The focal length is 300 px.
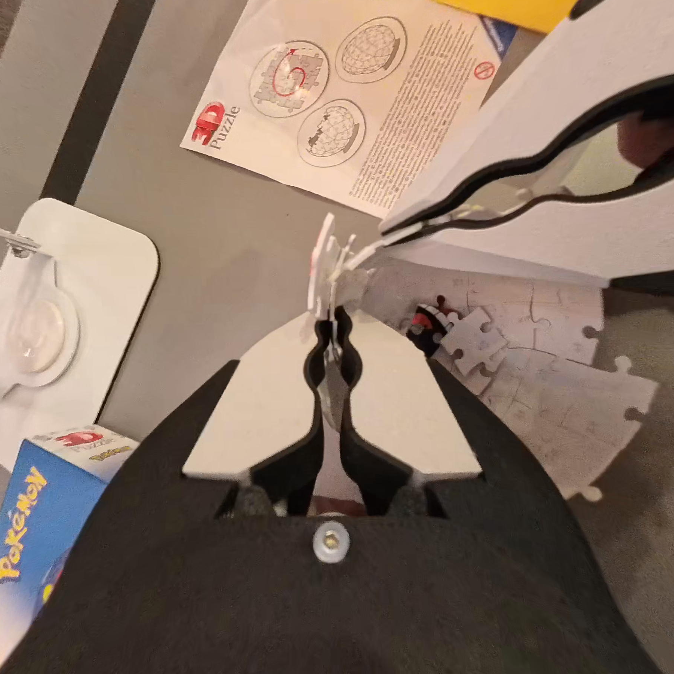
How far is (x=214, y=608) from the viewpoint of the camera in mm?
42

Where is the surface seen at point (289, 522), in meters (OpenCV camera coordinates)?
(-0.008, 0.032, 0.052)

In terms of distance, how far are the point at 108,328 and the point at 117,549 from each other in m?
0.24

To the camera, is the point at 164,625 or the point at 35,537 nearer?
the point at 164,625

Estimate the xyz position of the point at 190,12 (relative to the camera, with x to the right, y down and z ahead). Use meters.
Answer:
(-0.127, -0.282, 0.256)

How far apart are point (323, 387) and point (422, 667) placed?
99 mm

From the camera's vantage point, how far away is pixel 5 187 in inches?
11.53

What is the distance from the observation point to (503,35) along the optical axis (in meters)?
0.19

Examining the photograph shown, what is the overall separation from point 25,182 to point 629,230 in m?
0.45

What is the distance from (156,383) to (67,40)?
358mm

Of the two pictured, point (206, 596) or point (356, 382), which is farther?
point (356, 382)

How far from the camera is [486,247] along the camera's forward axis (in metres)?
0.08

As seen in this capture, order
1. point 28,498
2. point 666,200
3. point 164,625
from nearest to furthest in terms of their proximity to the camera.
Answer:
point 164,625 → point 666,200 → point 28,498

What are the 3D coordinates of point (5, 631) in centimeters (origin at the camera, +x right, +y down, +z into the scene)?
(-19.8, 17.6, 18.1)

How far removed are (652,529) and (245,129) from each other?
351 millimetres

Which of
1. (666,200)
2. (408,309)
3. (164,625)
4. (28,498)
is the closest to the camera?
(164,625)

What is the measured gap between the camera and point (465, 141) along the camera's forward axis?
0.266 feet

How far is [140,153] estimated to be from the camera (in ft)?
0.84

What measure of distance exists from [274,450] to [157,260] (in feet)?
0.75

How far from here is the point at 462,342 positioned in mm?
158

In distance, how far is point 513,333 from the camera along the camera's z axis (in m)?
0.15

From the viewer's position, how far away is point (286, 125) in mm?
222

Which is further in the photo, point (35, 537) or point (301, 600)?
point (35, 537)
